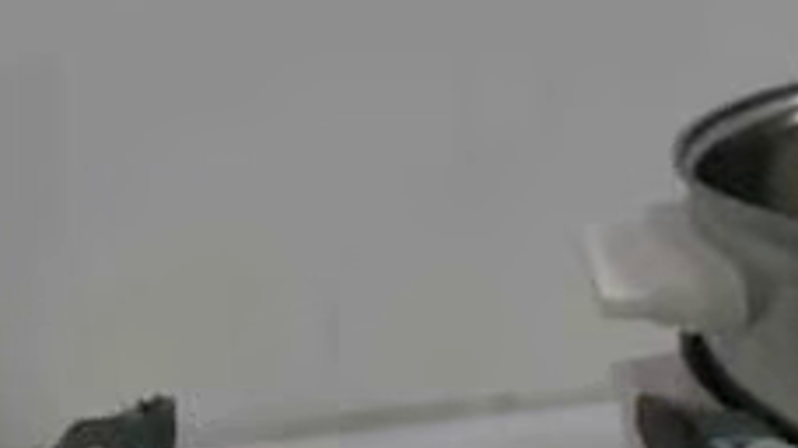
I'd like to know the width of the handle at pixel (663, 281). 1.9 in.
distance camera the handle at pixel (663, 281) 14.5 in.
